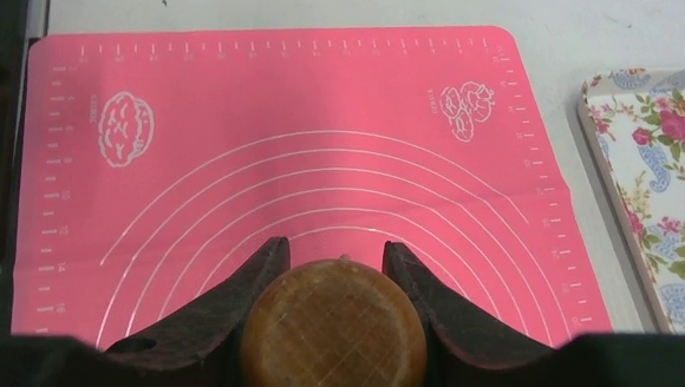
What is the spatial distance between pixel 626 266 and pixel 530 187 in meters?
0.072

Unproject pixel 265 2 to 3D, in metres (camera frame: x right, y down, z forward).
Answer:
(-0.050, -0.123, 0.331)

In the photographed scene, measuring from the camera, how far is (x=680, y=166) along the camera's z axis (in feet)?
1.079

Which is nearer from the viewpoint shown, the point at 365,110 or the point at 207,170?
the point at 207,170

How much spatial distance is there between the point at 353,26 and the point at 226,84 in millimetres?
94

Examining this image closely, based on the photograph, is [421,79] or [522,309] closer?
[522,309]

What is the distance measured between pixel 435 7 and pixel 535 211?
6.16 inches

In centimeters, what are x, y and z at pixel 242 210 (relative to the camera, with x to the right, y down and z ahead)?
(-5.3, 0.9, 27.4)

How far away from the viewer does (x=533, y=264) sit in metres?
0.289

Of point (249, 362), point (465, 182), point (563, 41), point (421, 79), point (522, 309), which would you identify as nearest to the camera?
point (249, 362)

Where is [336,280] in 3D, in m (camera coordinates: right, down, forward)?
(-0.001, 0.015, 0.086)

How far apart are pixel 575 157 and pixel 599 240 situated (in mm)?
55

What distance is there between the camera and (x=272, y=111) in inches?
11.82

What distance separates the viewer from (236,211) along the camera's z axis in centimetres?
27.3

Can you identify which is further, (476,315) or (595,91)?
(595,91)

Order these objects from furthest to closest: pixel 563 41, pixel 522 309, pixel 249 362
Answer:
pixel 563 41 > pixel 522 309 > pixel 249 362

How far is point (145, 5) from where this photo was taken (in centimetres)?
31.5

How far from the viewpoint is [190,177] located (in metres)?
0.276

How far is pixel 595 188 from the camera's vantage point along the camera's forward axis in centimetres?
31.7

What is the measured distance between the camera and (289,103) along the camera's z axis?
0.998ft

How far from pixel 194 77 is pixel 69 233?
0.363ft

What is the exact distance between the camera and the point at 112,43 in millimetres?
301

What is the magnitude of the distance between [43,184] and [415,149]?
20.3 cm
